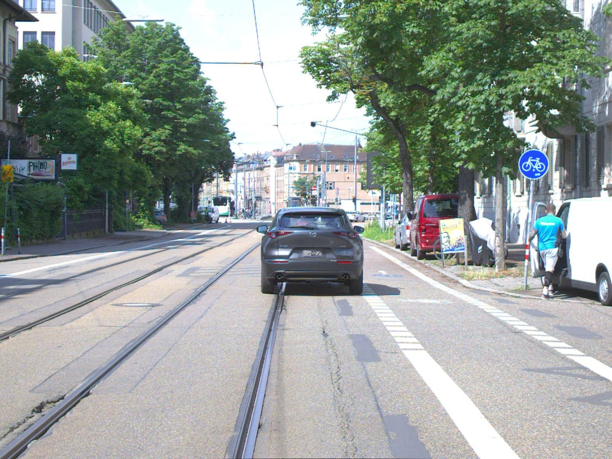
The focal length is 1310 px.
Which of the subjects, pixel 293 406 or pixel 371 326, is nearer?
pixel 293 406

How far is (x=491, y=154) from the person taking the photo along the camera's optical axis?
30.2 metres

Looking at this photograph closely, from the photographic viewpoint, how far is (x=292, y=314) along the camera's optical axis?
60.3 feet

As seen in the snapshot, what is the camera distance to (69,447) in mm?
8274

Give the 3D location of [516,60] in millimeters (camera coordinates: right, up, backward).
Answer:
(4774, 3790, -29604)

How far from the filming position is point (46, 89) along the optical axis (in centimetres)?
7365

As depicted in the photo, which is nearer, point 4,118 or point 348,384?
point 348,384

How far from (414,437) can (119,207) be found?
225 feet

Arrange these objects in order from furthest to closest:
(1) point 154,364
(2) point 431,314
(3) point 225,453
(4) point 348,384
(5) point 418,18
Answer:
(5) point 418,18 > (2) point 431,314 > (1) point 154,364 > (4) point 348,384 > (3) point 225,453

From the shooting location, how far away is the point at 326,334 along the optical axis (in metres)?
15.7

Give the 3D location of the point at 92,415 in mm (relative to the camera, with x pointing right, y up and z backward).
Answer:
(-1566, -1355, -9646)

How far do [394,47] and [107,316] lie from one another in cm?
1766

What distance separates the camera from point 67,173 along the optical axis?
208 ft

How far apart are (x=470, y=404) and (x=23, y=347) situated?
5797 millimetres

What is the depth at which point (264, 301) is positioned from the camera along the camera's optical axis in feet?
67.5

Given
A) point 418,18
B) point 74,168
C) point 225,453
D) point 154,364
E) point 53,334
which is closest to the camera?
point 225,453

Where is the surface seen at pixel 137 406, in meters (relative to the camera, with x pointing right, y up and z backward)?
(-1.28, -1.33, -9.91)

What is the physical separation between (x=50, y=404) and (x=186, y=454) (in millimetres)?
2302

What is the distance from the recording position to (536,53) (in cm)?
3382

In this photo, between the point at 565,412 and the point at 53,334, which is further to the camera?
the point at 53,334

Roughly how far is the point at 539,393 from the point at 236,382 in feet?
8.50

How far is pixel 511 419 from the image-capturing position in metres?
9.56

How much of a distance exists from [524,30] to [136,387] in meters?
20.4
